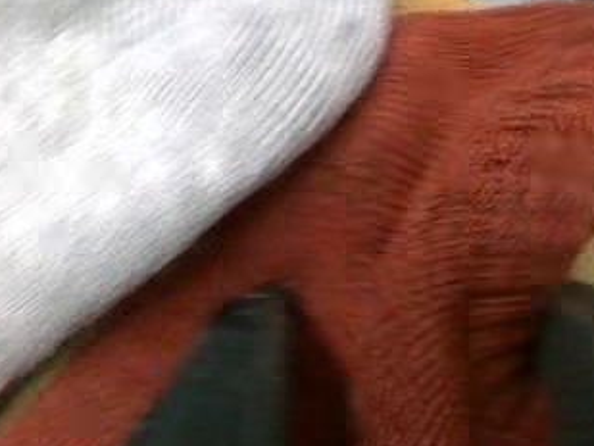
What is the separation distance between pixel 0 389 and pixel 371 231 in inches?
2.09

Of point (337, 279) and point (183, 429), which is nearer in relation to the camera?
point (183, 429)

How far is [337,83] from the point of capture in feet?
0.33

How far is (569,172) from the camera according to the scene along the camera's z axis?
85mm

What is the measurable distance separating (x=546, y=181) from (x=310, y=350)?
3.6 centimetres

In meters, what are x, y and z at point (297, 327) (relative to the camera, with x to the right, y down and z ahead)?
(0.000, 0.013, 0.095)

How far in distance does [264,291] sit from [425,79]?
0.119 feet

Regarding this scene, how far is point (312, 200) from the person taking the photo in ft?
0.33

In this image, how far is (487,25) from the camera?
10.5 cm

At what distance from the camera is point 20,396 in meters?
0.10

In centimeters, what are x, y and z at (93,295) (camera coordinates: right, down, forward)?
(-2.6, 0.9, 9.8)

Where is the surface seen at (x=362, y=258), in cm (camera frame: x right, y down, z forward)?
(0.8, 0.4, 9.6)

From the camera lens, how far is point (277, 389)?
0.08 meters

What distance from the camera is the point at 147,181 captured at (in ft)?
0.33

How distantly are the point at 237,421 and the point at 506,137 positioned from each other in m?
0.05

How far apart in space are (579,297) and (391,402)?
0.03 m

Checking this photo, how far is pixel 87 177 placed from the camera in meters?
0.10

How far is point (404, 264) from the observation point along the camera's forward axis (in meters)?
0.09

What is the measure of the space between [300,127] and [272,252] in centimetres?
1.7
